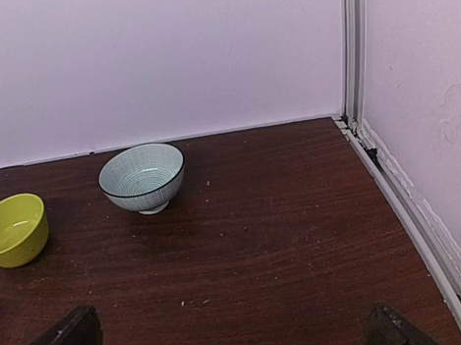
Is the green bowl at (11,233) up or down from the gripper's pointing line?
Down
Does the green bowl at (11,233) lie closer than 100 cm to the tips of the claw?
Yes
